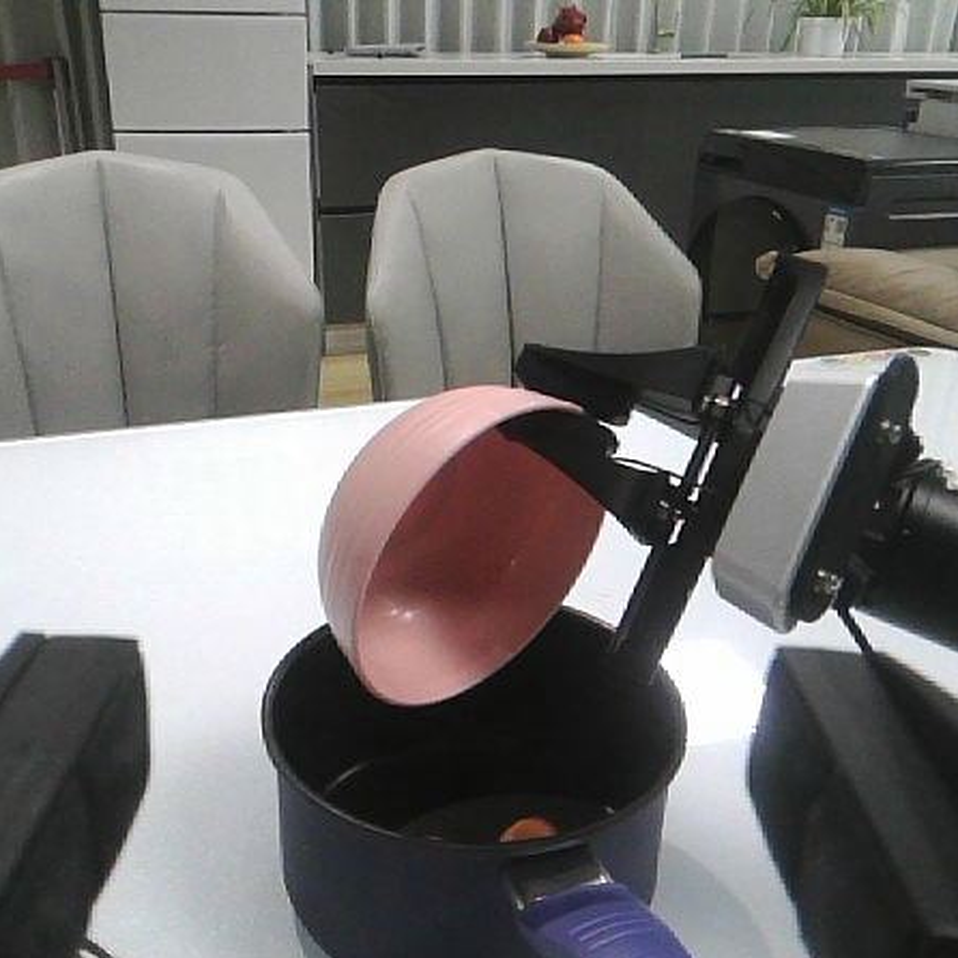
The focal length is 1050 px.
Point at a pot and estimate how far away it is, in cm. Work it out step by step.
Position in the image: (422, 879)
Edges: (283, 848), (660, 817)
Apparent size = sqrt((660 - 283)^2 + (848 - 817)^2) = 378 px
Physical size: about 14.4 cm
Distance = focal length * physical size / apparent size = 1050 * 14.4 / 378 = 40.0 cm
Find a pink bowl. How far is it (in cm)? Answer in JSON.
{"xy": [458, 538], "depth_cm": 44.4}
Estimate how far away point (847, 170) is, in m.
2.033
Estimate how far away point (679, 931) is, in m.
0.429
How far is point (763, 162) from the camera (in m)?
2.260
